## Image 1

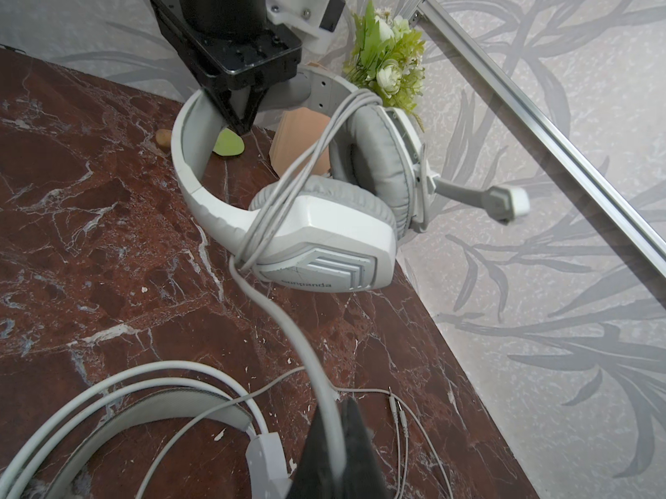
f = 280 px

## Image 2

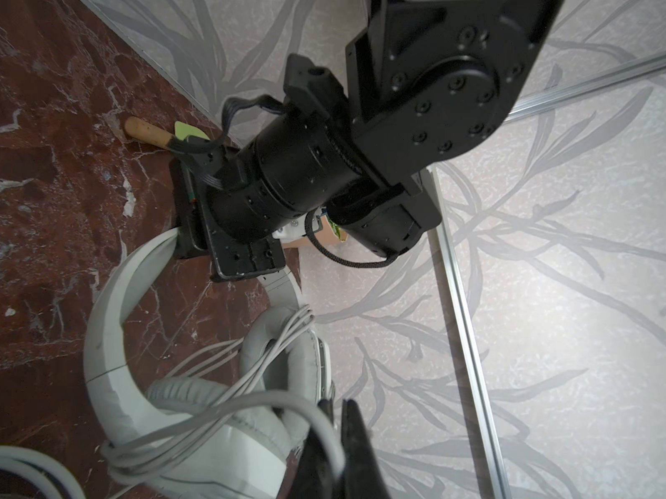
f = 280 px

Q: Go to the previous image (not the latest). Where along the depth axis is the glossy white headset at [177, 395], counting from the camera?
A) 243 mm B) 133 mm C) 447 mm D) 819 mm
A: A
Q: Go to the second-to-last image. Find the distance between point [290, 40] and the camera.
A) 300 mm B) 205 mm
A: B
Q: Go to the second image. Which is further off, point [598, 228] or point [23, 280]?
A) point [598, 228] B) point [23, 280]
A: A
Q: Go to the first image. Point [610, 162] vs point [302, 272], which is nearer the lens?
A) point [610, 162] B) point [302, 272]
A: B
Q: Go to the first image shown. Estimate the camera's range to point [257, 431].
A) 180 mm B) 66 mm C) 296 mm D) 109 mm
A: C
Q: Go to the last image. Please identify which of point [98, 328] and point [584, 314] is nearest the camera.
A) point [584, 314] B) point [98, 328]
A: B
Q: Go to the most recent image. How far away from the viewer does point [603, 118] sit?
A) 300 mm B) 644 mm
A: B
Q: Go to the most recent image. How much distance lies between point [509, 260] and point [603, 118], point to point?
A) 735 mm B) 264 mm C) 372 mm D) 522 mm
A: C
